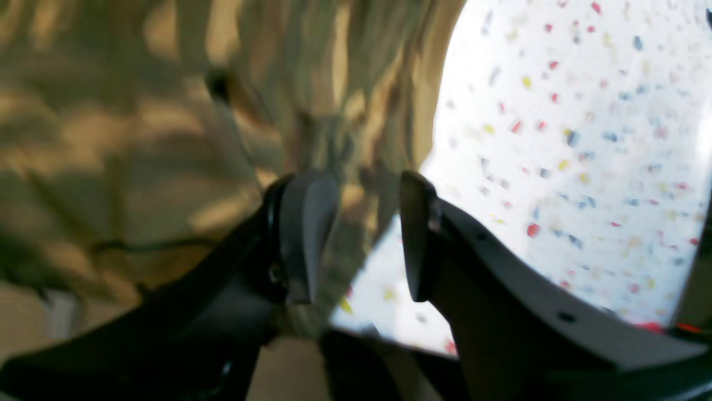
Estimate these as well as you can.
Question: Which one's nearer, the spot at pixel (236, 21) or the spot at pixel (220, 318)?
Answer: the spot at pixel (220, 318)

Question: Report the depth value at the spot at pixel (705, 59). Give it in inches. A rough figure will do.
Answer: 11 inches

Question: Depth reading at the spot at pixel (98, 72), in inches? A rough figure will do.
Answer: 6 inches

Question: I want to know how far the spot at pixel (96, 97) is from the camera. Give it in inches. A rough figure will do.
Answer: 6 inches

Question: In this picture, how far from the camera is the spot at pixel (225, 196), in inches? A rough figure will do.
Answer: 7 inches

Question: From the spot at pixel (705, 59), how far is the spot at pixel (236, 21), in inches? A rough figure will do.
Answer: 17 inches

Question: Check whether the distance from the camera to the spot at pixel (500, 282) is below 1 inch. Yes or no?
Answer: no

